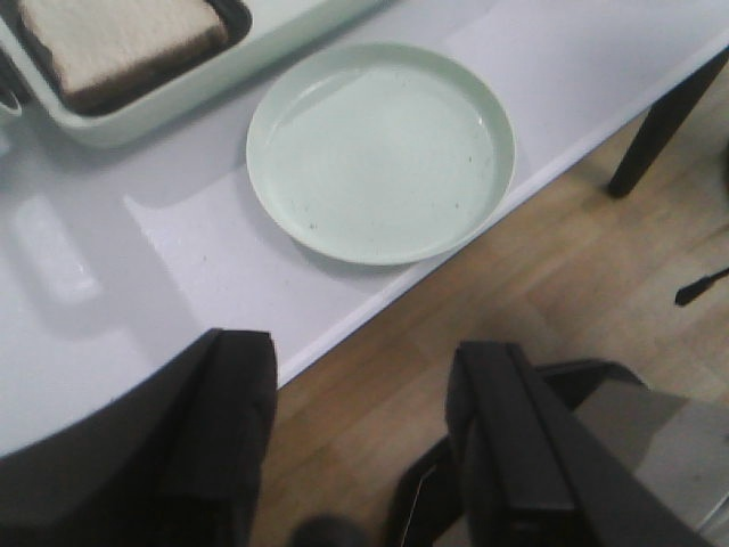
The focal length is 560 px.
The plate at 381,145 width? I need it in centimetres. 18.4cm.
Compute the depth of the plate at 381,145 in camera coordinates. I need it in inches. 15.9in.
